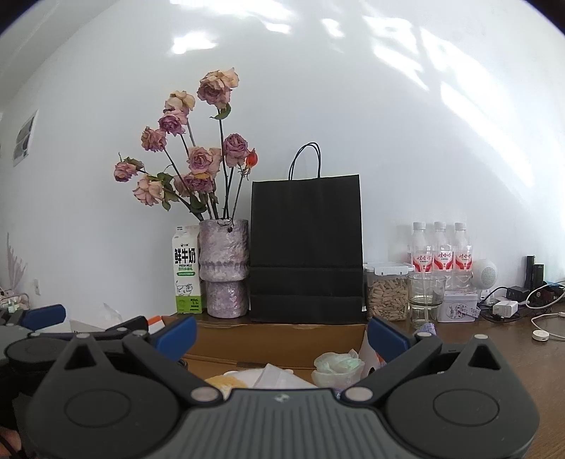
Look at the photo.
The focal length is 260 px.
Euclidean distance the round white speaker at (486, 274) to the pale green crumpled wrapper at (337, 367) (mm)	540
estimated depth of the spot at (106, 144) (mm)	808
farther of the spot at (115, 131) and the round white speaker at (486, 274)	spot at (115, 131)
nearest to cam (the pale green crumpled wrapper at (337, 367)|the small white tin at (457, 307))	pale green crumpled wrapper
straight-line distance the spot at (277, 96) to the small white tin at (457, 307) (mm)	732
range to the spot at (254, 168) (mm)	695
